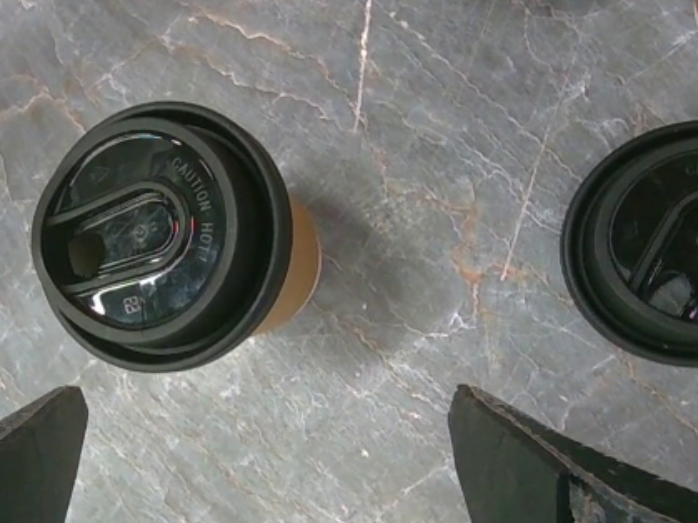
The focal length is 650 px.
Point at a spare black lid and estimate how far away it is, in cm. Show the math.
Location: (695, 240)
Endpoints: (685, 122), (685, 365)
Apparent span = 365 - 122 = 243 px
Actual span ≈ 8.8 cm
Distance from the camera = focal length · actual span / apparent span = 650 · 8.8 / 243 = 23.5 cm
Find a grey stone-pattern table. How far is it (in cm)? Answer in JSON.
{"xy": [412, 463], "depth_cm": 27.3}
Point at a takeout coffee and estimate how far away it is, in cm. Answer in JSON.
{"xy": [162, 234], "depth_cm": 20.1}
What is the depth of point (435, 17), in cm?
27.4
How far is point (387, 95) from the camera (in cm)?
28.0
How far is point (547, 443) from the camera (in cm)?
10.6
